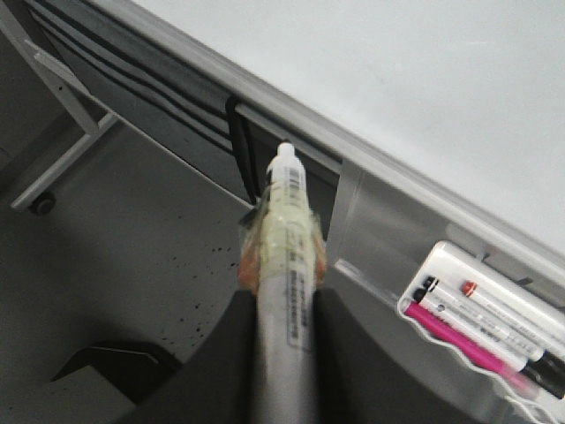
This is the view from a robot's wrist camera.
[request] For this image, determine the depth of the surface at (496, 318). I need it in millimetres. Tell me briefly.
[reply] I'd estimate 393 millimeters.
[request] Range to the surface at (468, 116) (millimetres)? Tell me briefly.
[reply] Its depth is about 256 millimeters.
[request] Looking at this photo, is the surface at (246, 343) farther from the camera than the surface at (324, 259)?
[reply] nope
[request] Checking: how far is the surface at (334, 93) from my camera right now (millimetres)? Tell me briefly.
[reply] It's roughly 297 millimeters from the lens.
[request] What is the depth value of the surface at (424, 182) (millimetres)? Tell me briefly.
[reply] 289 millimeters or so.
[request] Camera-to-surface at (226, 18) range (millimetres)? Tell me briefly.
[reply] It's roughly 317 millimeters from the lens.
